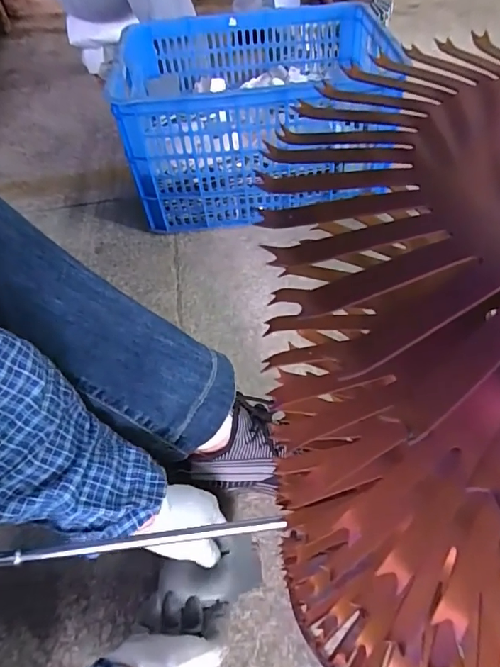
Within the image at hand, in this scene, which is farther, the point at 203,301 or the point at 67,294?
the point at 203,301

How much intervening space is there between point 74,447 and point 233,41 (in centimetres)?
87.4

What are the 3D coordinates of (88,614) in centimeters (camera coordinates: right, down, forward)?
(-16.7, 29.1, 50.3)

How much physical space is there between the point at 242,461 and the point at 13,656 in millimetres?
294

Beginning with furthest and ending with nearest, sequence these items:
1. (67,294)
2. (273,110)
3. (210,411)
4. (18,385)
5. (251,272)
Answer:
(251,272) → (273,110) → (210,411) → (67,294) → (18,385)

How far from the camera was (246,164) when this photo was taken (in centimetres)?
78.4

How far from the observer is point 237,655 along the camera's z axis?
0.470 m

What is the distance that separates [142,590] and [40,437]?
10.20 inches

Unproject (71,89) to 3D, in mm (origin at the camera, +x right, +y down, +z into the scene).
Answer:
(-486, -674, 1262)

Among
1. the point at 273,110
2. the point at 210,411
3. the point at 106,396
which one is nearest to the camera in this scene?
the point at 106,396

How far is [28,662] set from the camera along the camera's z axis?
1.583 ft

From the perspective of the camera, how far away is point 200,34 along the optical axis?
90.7 centimetres

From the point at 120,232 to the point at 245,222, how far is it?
24.2cm

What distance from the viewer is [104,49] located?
3.774 ft

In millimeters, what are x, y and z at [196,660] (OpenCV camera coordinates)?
(-42, 258, 381)

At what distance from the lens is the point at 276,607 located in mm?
492

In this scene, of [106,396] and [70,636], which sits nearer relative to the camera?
[106,396]

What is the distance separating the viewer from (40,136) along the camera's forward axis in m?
1.137

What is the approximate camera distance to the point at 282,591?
19.71 inches

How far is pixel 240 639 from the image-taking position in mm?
477

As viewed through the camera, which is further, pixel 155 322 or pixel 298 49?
pixel 298 49

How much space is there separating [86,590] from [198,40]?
954mm

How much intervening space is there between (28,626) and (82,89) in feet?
4.124
